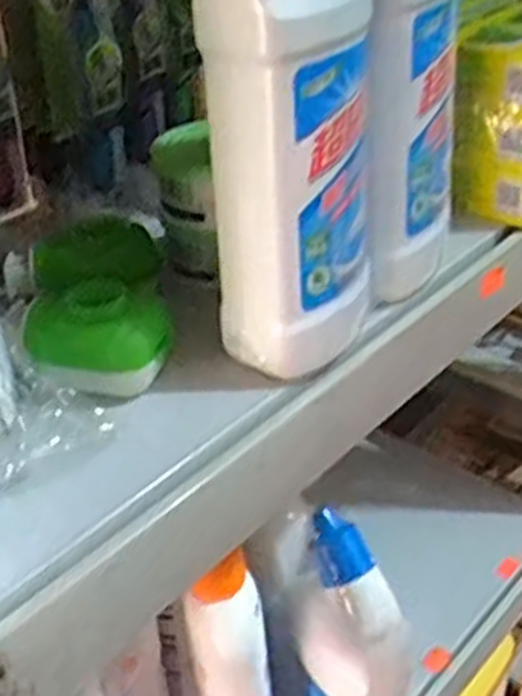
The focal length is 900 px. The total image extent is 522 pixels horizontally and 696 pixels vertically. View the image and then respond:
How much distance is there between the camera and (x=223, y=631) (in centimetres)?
48.0

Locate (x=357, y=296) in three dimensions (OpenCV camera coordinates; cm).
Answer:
(4.6, -2.5, 42.9)

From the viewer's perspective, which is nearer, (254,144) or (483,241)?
(254,144)

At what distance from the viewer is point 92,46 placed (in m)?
0.503

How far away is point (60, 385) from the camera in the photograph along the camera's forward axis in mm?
391

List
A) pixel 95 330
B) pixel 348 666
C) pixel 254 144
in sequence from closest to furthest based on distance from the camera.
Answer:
pixel 254 144
pixel 95 330
pixel 348 666

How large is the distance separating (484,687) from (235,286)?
0.675 meters

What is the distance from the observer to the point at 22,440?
366mm

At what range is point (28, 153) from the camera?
1.813 ft

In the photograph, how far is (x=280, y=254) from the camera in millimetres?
376

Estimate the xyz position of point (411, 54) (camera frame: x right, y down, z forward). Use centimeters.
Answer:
(6.6, -13.0, 39.5)

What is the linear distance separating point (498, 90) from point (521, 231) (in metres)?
0.086

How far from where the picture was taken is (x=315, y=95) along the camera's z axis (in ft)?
1.135

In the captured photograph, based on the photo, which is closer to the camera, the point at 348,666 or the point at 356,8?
the point at 356,8

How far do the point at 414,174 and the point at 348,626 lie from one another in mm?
241

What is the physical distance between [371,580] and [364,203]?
211mm

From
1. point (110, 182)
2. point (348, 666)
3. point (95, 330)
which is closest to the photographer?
point (95, 330)

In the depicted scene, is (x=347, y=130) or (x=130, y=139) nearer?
(x=347, y=130)

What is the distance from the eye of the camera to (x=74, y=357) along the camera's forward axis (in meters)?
0.400

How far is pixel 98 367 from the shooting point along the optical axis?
0.401m

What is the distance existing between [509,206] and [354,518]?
0.425 m

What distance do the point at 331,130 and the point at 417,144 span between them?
0.080 m

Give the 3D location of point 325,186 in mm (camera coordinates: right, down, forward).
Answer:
(27, -67, 374)
